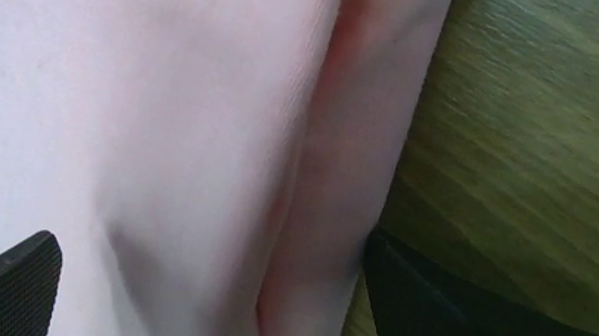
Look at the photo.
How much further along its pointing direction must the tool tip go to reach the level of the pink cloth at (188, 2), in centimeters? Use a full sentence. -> Along the tool axis, the pink cloth at (188, 2) sits beyond the tool tip by 2.4 centimeters.
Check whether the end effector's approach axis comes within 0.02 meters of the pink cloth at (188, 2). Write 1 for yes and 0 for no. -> 0
